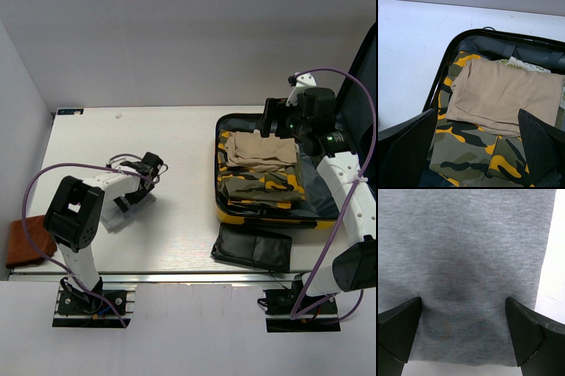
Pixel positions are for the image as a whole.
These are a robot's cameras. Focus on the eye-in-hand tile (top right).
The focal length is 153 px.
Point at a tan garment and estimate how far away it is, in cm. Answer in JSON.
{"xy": [507, 94], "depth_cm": 32.1}
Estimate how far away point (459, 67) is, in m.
0.367
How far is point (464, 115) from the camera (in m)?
0.317
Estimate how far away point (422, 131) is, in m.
0.113
